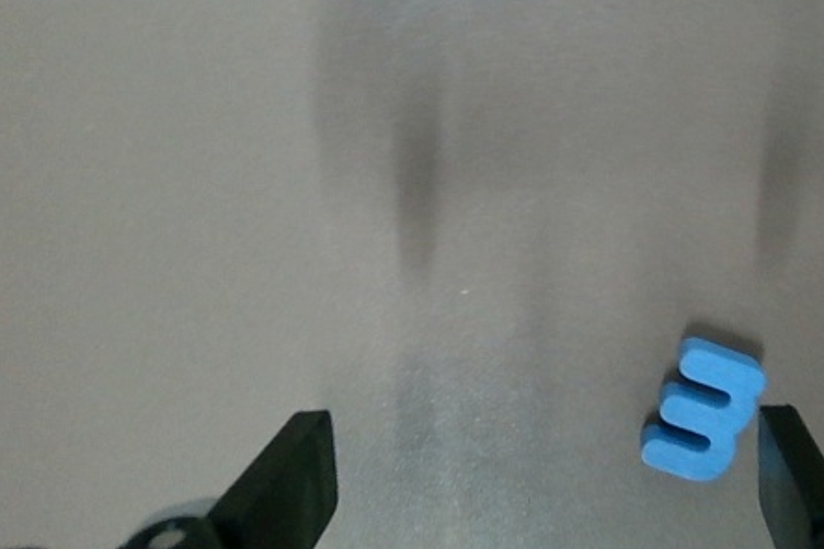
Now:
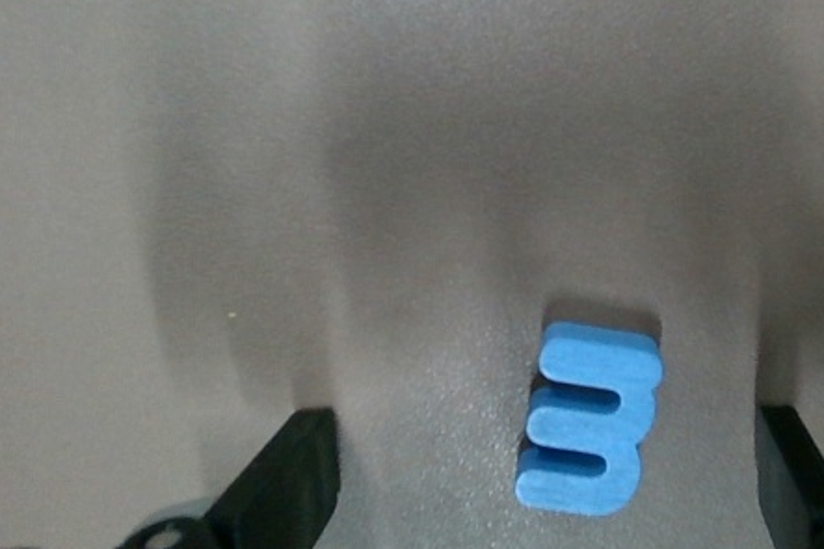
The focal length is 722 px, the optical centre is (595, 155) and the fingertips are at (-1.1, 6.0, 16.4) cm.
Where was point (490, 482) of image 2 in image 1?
[624, 443]
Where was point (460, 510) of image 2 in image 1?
[595, 461]
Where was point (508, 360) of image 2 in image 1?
[651, 358]
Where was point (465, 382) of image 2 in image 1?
[618, 368]
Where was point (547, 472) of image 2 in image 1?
[667, 443]
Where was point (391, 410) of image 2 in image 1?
[557, 379]
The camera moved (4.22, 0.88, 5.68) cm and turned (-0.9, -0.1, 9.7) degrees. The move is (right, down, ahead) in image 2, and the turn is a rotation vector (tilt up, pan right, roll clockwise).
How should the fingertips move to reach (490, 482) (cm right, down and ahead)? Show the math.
Match in image 1: (624, 443)
Lens distortion: small
Corrected for the turn = (624, 443) rotated by (0.9, 0.1, -9.7) degrees = (672, 421)
Shift in x = 672 - 490 = 182 px
Pixels from centre = 672 - 595 = 77 px
Depth = (focal length · move right - pixels from centre · move ahead) / shift = (722 · 4.22 - 77 · 5.68) / 182 = (3046.84 - 437.36) / 182 = 2609.48 / 182 = 14.3 cm
Right of the camera = (x - centre x) · depth / focal length = (490 - 595) · 14.3 / 722 = -2.1 cm
Down from the camera = (y - centre y) · depth / focal length = (482 - 155) · 14.3 / 722 = 6.5 cm
From the fingertips = (right, down, depth) - fingertips = (-2.1, 6.5, 14.3) - (-1.1, 6.0, 16.4) = (-1.0, 0.5, -2.1) cm
Would the fingertips close on that exact spot? yes
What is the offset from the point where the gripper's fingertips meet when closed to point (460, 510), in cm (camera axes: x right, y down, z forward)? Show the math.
Match in image 1: (595, 461)
Lens distortion: small
Corrected for the turn = (595, 461) rotated by (0.9, 0.1, -9.7) degrees = (647, 443)
Shift in x = 647 - 460 = 187 px
Pixels from centre = 647 - 595 = 52 px
Depth = (focal length · move right - pixels from centre · move ahead) / shift = (722 · 4.22 - 52 · 5.68) / 187 = (3046.84 - 295.36) / 187 = 2751.48 / 187 = 14.7 cm
Right of the camera = (x - centre x) · depth / focal length = (460 - 595) · 14.7 / 722 = -2.7 cm
Down from the camera = (y - centre y) · depth / focal length = (510 - 155) · 14.7 / 722 = 7.2 cm
From the fingertips = (right, down, depth) - fingertips = (-2.7, 7.2, 14.7) - (-1.1, 6.0, 16.4) = (-1.6, 1.2, -1.7) cm
Would the fingertips close on that exact spot? maybe
